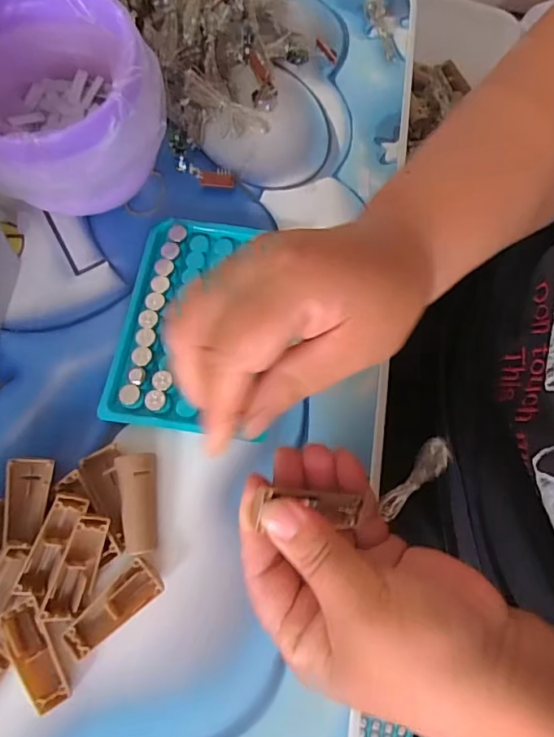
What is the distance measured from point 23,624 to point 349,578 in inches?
6.61

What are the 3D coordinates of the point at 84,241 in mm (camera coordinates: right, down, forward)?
(-121, -81, 322)

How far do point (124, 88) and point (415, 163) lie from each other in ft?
0.484

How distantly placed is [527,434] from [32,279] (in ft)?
0.974

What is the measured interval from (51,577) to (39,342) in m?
0.131

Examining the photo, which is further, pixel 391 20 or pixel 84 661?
pixel 391 20

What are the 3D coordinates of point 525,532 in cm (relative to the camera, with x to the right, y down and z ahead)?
(14.8, 9.7, 29.6)

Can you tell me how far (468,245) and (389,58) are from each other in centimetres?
22.1

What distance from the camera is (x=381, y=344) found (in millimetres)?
207

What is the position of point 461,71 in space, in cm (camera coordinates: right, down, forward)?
(25.0, -40.3, 65.1)

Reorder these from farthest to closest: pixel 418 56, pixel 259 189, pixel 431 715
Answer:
1. pixel 418 56
2. pixel 259 189
3. pixel 431 715

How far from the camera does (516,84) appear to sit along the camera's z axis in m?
0.241

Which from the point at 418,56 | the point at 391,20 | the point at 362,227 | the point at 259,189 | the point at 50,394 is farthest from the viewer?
the point at 418,56

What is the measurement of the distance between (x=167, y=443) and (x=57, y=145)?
161 millimetres

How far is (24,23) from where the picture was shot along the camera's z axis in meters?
0.285

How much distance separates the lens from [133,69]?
249 mm

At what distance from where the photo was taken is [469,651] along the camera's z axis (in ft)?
0.598

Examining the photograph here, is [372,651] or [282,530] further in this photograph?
[282,530]

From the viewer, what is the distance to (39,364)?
303mm

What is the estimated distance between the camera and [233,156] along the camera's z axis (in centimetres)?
33.9

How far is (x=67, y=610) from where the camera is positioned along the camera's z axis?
0.259 meters

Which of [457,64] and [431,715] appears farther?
[457,64]

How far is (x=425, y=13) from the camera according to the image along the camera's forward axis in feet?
1.941
